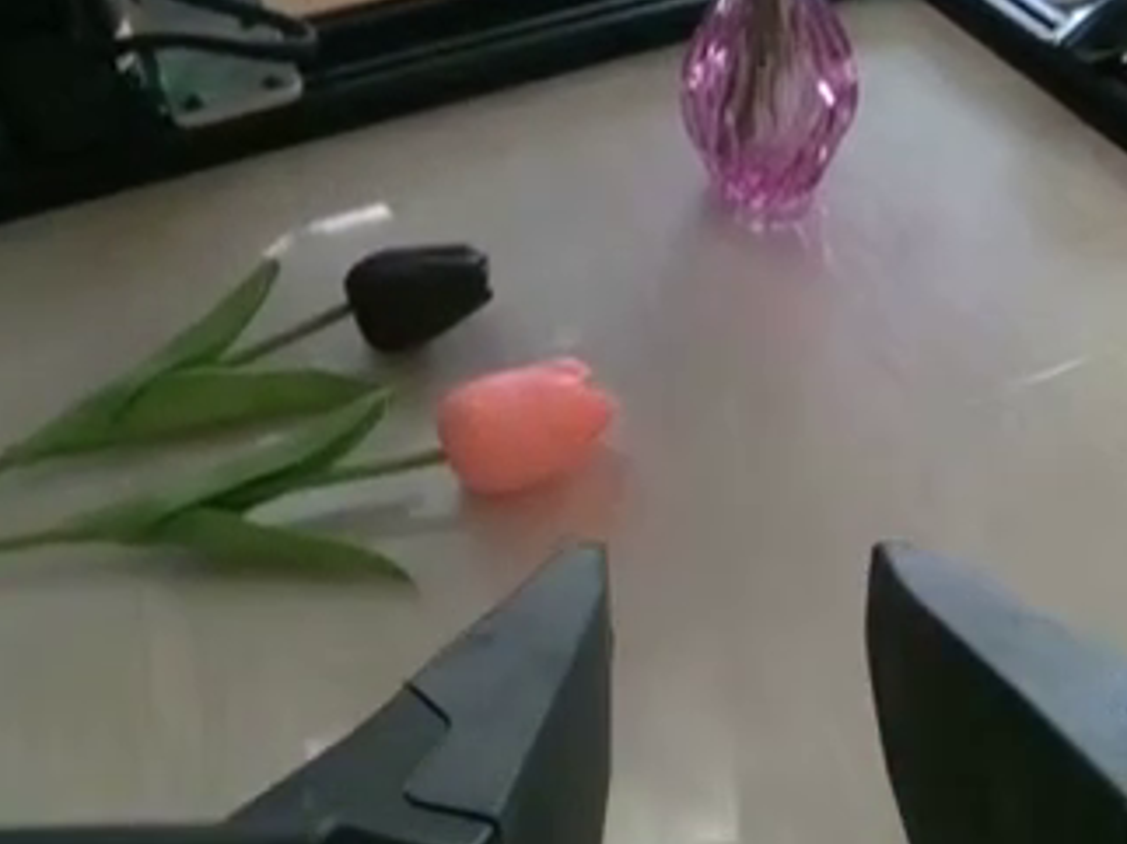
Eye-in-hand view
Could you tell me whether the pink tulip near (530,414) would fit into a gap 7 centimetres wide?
Yes
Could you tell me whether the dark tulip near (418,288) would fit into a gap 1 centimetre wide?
No
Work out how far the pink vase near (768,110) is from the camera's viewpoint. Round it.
Around 39 centimetres
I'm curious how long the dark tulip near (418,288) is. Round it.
Around 4 centimetres
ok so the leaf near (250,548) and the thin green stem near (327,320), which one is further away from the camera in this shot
The thin green stem
